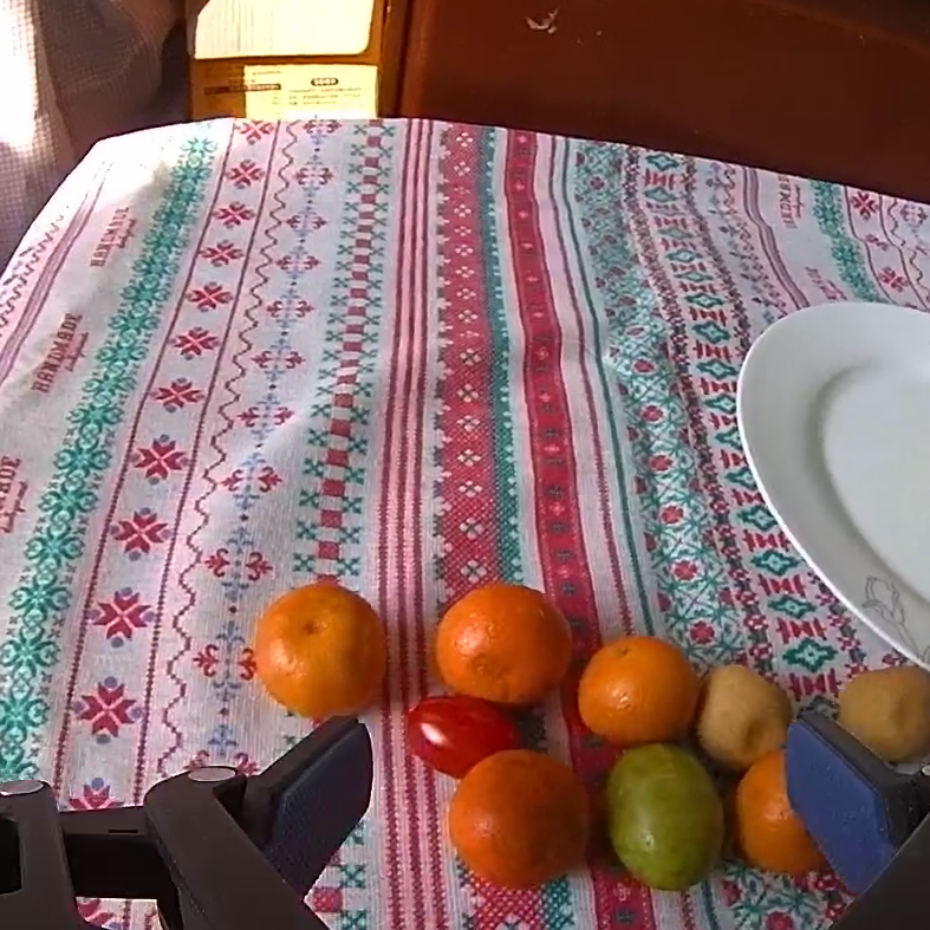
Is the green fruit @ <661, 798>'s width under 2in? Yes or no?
yes
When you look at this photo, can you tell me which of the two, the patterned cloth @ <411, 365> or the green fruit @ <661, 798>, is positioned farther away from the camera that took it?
The patterned cloth is more distant.
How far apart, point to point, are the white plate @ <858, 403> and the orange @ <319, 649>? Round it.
About 9in, straight-line.
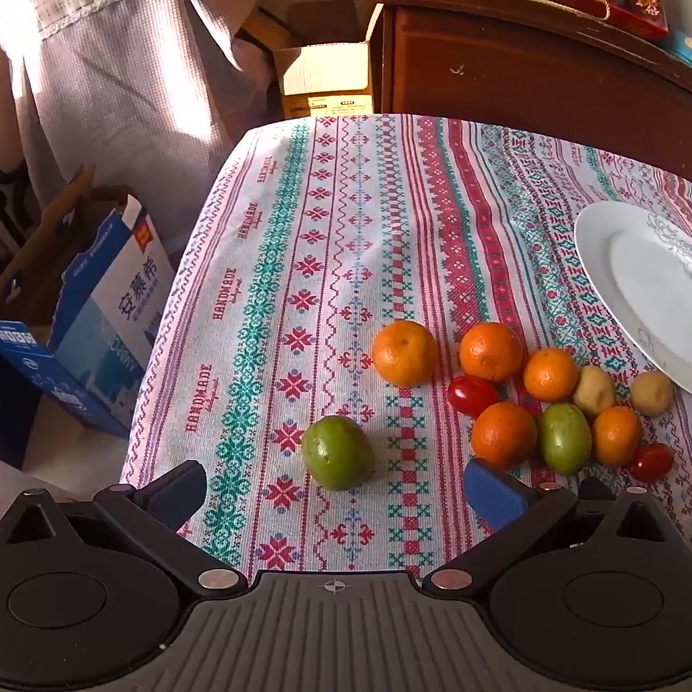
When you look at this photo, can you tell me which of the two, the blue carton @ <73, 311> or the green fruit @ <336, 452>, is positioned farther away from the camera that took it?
The blue carton is more distant.
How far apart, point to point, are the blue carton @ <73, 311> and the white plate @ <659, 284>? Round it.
About 22in, straight-line.
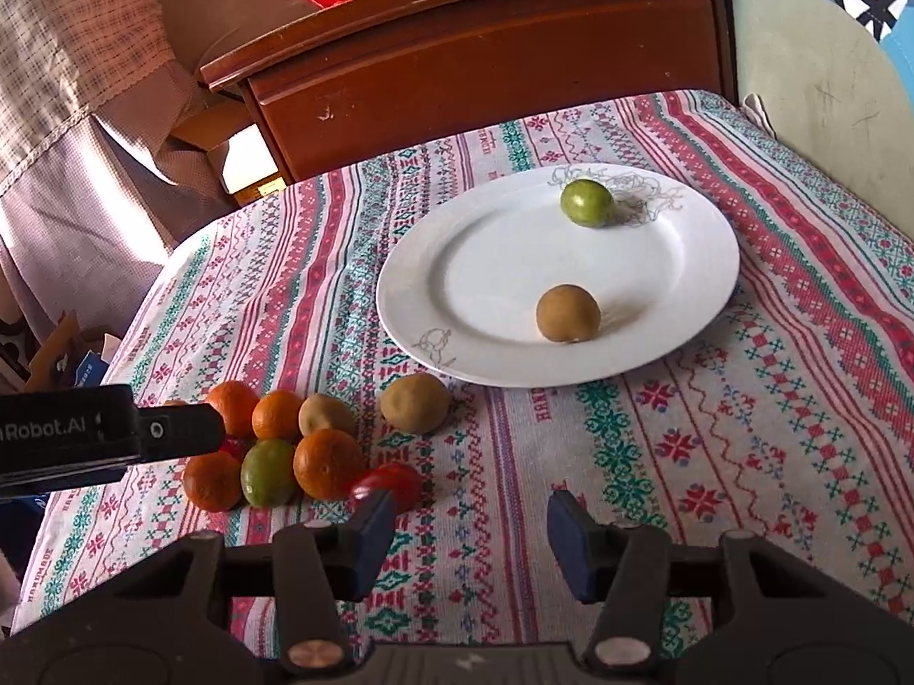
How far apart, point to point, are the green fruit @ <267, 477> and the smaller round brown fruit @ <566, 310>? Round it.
About 6in, straight-line.
